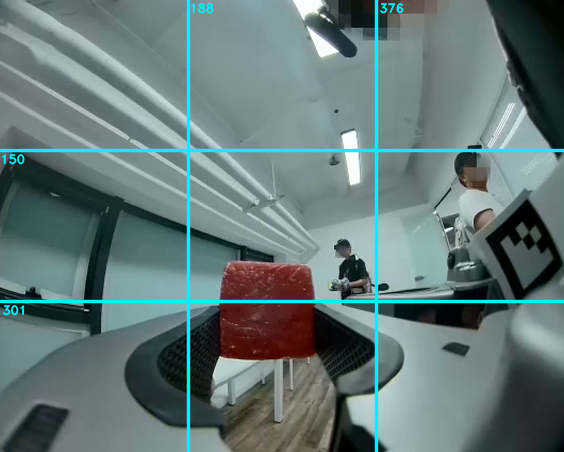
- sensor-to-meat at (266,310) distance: 101 millimeters
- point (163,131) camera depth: 768 millimeters
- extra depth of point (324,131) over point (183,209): 1106 millimeters
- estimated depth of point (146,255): 1081 millimeters
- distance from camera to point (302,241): 3041 millimeters
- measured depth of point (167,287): 1190 millimeters
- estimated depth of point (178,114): 687 millimeters
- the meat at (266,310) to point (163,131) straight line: 1177 millimeters
